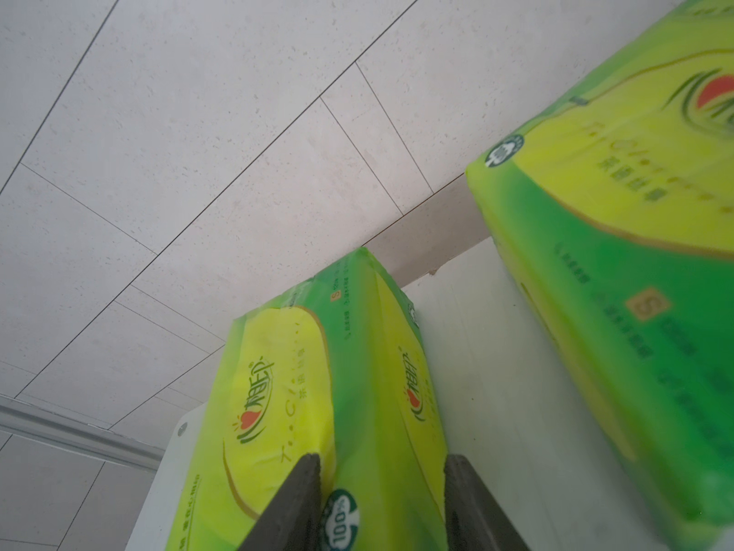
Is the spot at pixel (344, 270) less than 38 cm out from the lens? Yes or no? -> Yes
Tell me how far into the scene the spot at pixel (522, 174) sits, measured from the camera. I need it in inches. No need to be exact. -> About 4 in
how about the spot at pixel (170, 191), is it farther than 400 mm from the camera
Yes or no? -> No
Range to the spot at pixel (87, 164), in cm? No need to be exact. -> About 29 cm
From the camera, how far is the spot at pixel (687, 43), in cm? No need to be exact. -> About 9 cm
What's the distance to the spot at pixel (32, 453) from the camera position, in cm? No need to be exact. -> About 51 cm
